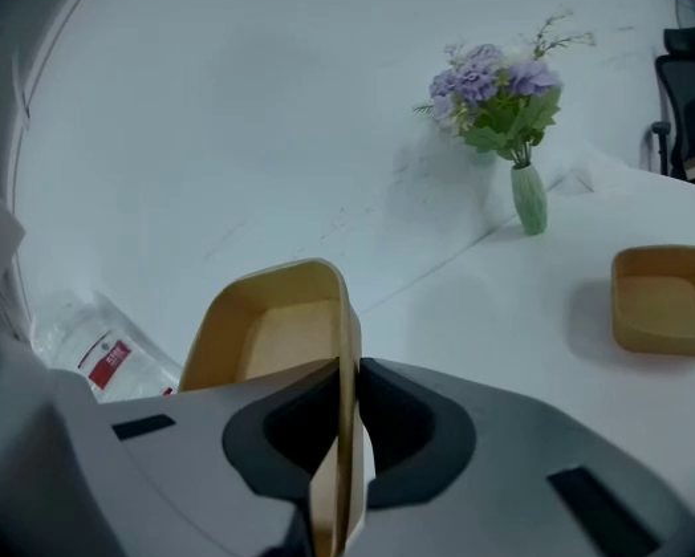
1. Could you estimate how far the yellow container near (275,328) is from the camera?
Somewhere near 16 cm.
2. quick check: pixel (402,208) or pixel (296,285) closer to cam?
Pixel (296,285), I think.
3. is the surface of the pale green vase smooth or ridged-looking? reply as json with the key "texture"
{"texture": "ridged-looking"}
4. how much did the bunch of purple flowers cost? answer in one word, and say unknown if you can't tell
unknown
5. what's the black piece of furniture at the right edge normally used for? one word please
sitting
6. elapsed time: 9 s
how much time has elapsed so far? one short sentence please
9 seconds have elapsed so far.
7. Pixel (450,159) and pixel (317,378): which of them is farther from the lens?
That's pixel (450,159).
8. What's the depth to pixel (361,232)?
Looks like 36 cm.
